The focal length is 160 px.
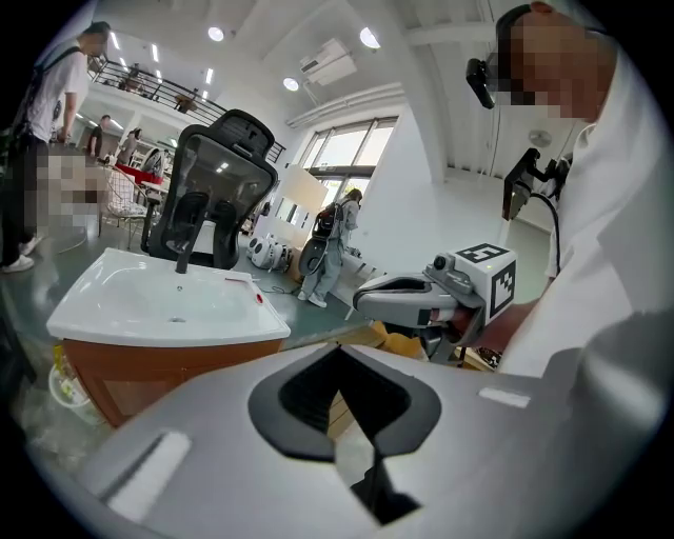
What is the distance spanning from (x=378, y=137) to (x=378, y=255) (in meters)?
3.28

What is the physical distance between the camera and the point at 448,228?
1957 mm

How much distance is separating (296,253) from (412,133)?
129.74 inches

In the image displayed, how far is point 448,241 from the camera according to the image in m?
1.95

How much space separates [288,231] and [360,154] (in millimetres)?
2762

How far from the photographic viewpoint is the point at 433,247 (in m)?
2.06

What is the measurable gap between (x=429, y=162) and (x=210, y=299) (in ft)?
8.75

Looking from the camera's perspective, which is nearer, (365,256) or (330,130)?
(365,256)

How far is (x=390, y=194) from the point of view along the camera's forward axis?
8.570 ft

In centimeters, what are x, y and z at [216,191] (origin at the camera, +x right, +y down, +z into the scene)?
(-57.3, -36.8, 61.5)

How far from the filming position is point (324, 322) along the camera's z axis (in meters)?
1.68

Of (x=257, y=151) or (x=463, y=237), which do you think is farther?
(x=463, y=237)

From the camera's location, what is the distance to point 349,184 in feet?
12.16

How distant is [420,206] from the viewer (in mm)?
2241

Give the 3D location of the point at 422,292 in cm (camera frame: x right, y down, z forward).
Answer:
(9.0, 2.6, 15.3)

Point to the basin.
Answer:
(158, 299)

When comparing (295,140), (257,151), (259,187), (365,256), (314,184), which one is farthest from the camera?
(295,140)

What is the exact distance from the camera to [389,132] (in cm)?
318.7
